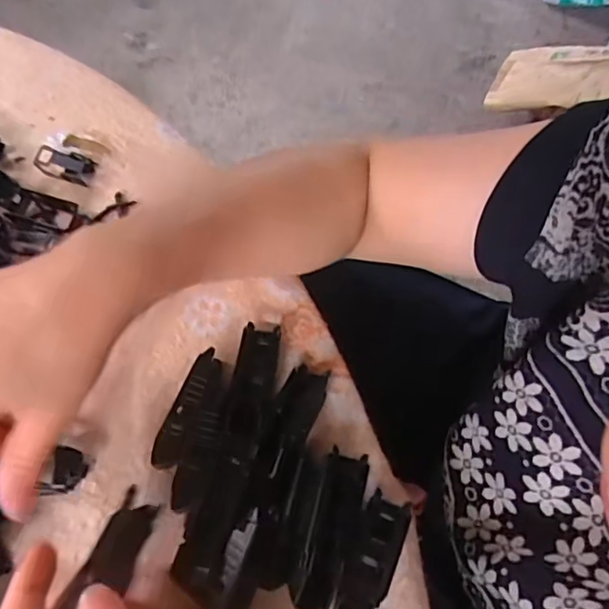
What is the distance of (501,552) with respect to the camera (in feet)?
1.009

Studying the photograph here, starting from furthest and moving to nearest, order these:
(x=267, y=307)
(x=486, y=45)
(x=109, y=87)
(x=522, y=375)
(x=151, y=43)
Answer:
(x=486, y=45) → (x=151, y=43) → (x=109, y=87) → (x=267, y=307) → (x=522, y=375)

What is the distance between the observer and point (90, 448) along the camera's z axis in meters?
0.302

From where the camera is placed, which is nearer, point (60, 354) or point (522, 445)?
point (60, 354)

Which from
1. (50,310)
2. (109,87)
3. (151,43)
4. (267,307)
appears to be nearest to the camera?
(50,310)

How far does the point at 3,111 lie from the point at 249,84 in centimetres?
98.9

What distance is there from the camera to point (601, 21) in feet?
5.530

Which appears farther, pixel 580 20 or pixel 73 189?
pixel 580 20

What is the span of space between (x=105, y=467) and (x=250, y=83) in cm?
119.1

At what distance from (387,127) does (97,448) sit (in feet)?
4.286

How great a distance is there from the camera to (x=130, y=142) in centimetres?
39.8

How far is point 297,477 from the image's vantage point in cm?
27.4

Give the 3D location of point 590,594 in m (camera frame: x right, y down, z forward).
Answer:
(0.134, 0.135, 0.257)

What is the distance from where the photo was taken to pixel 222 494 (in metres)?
0.274

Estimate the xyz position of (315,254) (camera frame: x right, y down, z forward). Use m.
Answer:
(0.007, -0.032, 0.359)

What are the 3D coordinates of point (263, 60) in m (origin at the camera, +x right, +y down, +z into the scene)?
(-0.099, -0.586, 1.323)

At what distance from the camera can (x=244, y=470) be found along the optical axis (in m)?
0.278

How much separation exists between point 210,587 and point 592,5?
1.999m

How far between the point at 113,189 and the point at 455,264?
23.9 centimetres

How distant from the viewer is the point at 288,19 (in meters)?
1.400

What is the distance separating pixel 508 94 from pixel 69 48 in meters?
1.022

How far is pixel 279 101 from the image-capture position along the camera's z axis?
1358 millimetres
